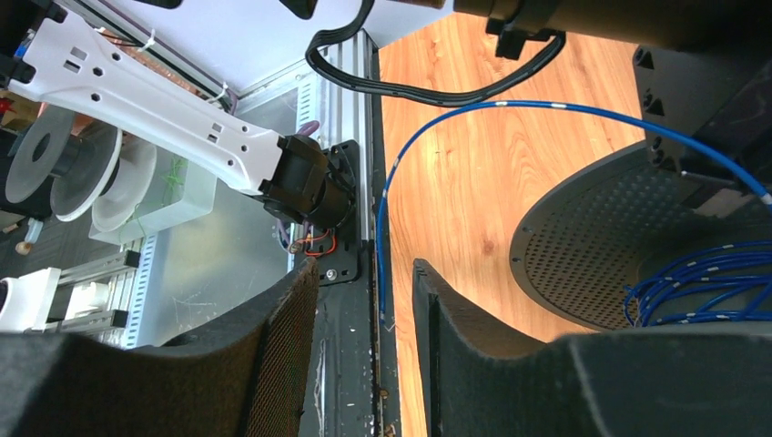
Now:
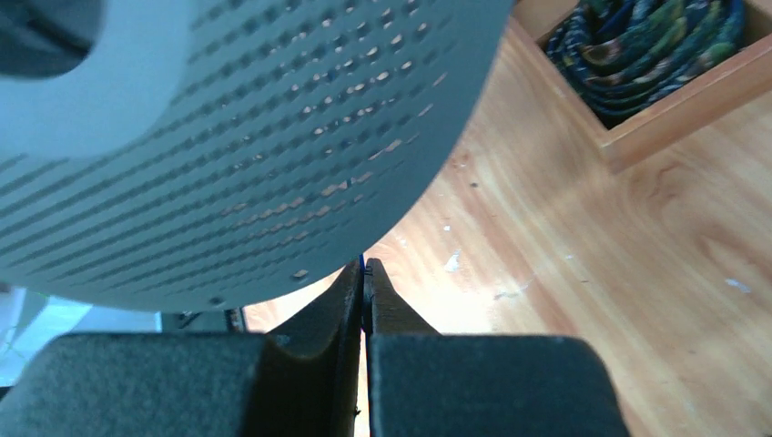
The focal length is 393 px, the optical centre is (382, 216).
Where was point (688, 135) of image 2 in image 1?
out of view
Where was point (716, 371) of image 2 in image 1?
out of view
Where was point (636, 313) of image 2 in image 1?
out of view
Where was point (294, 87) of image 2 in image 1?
out of view
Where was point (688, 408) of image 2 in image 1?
out of view
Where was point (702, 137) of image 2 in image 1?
out of view
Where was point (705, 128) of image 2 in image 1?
out of view
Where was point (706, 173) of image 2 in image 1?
out of view
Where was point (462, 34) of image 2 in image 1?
out of view
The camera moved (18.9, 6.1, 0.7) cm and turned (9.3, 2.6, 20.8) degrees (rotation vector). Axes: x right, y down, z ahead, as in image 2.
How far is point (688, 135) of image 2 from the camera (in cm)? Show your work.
In image 1: out of view, so can't triangulate
Depth by eye ≈ 22.7 cm
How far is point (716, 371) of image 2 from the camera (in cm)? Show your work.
In image 1: out of view, so can't triangulate
Depth by eye ≈ 19.4 cm
